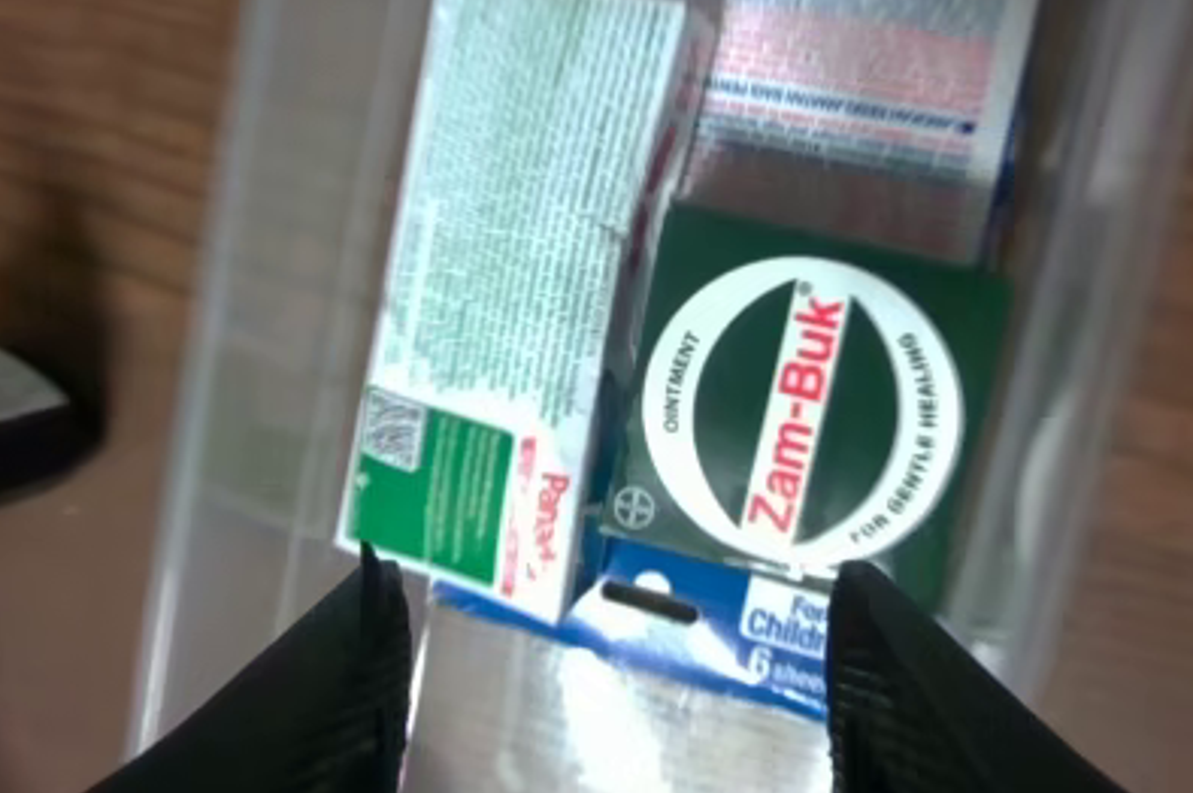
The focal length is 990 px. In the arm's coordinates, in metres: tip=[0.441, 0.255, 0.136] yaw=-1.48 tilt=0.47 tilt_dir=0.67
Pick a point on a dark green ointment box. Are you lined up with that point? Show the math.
Dark green ointment box: at (819, 340)
Where the gripper would land: (746, 453)
Gap right in the image: about 0.013 m
Gap up in the image: about 0.021 m
Image right, in the arm's axes = (cos(yaw), sin(yaw)) = (cos(-1.48), sin(-1.48)) = (0.091, -0.996)
Image up, in the arm's axes = (-sin(yaw), cos(yaw)) = (0.996, 0.091)
Move = gap right * image right + gap up * image up = 0.013 * (0.091, -0.996) + 0.021 * (0.996, 0.091) = (0.022, -0.011) m
Goal = tip + move = (0.441, 0.255) + (0.022, -0.011) = (0.463, 0.244) m
Length of the move = sqrt(0.022^2 + (-0.011)^2) = 0.025 m
Lined up (within 0.02 m)? 0.025 >= 0.02, so no
